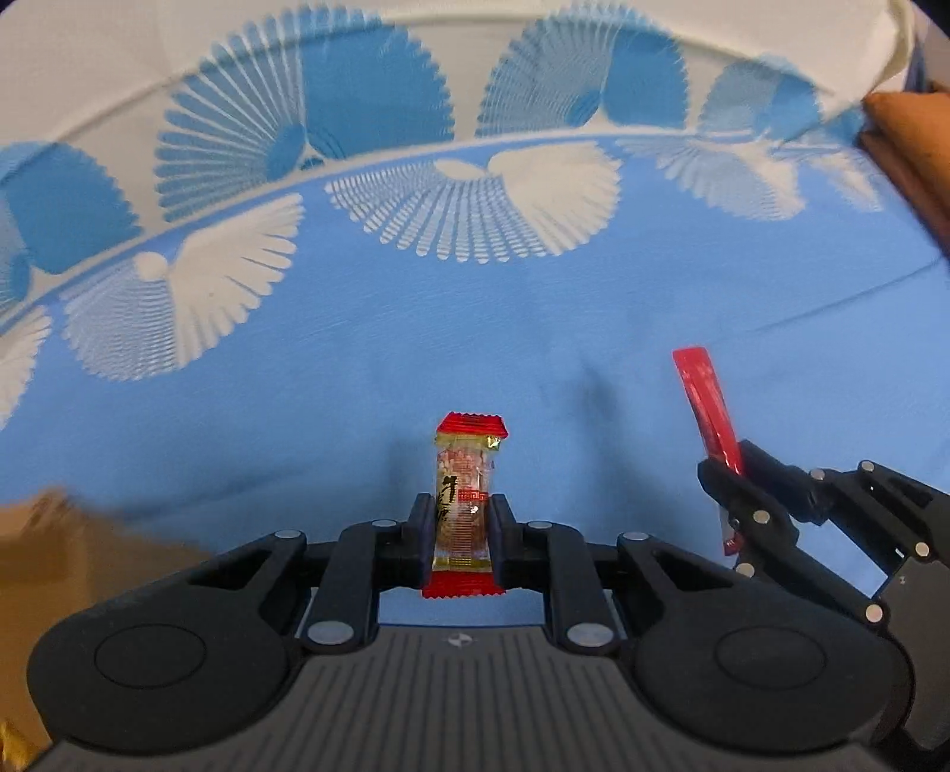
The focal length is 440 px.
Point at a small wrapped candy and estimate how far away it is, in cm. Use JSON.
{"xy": [466, 475], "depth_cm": 15.2}
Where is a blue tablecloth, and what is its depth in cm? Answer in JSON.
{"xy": [416, 357], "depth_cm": 27.5}
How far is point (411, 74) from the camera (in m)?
0.29
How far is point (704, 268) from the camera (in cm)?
31.5
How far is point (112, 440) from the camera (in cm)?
24.8
